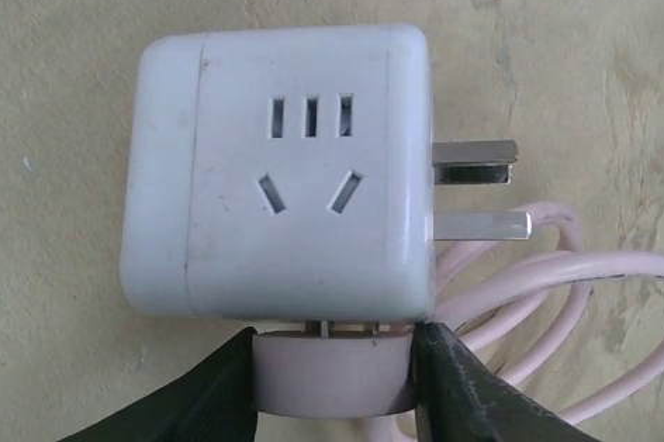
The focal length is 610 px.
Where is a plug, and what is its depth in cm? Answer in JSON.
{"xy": [283, 227], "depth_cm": 11.1}
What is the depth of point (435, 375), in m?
0.118
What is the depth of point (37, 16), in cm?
14.3
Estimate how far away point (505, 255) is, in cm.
22.5
